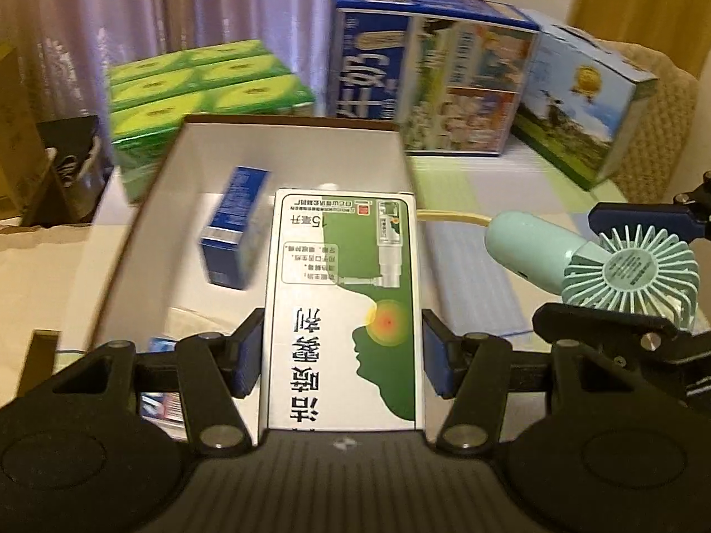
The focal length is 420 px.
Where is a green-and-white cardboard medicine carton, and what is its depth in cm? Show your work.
Location: (344, 308)
Edges: (266, 311), (419, 309)
Size in the image = √((419 - 266)² + (311 - 309)²) = 153 px
Physical size ≈ 5.4 cm
Depth = focal length × physical size / size in the image = 420 × 5.4 / 153 = 14.8 cm
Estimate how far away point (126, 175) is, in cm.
45.6
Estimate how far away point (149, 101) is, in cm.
49.2
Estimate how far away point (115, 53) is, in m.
1.315
